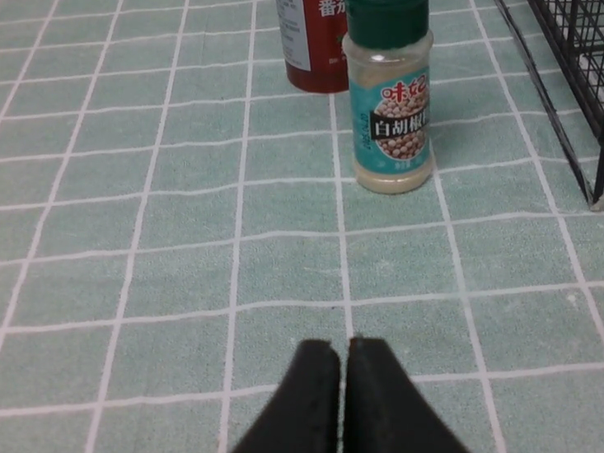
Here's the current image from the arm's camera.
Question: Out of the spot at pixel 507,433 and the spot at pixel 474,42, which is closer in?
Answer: The spot at pixel 507,433, by the look of it.

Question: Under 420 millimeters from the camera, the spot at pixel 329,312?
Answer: Yes

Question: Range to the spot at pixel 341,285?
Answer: Somewhere near 316 millimeters.

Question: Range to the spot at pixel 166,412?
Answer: Somewhere near 279 millimeters.

